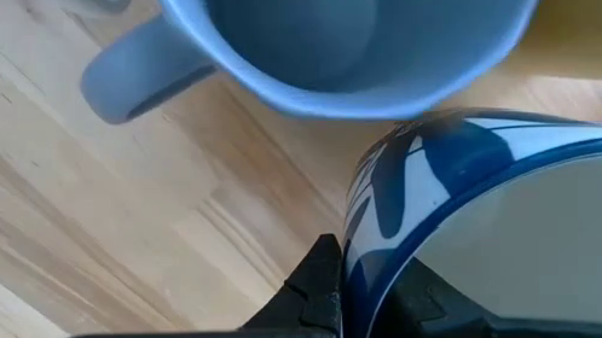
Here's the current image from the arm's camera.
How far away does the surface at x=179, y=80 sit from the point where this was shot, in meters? Somewhere near 0.095 m.
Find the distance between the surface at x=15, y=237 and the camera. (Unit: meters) It's roughly 0.215 m from the lens.
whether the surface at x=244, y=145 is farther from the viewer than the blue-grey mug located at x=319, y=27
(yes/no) Yes.
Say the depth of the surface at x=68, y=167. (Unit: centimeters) That's 21.3 cm.
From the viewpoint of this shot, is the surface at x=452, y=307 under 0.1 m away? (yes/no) Yes.
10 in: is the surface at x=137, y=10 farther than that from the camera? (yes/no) No.
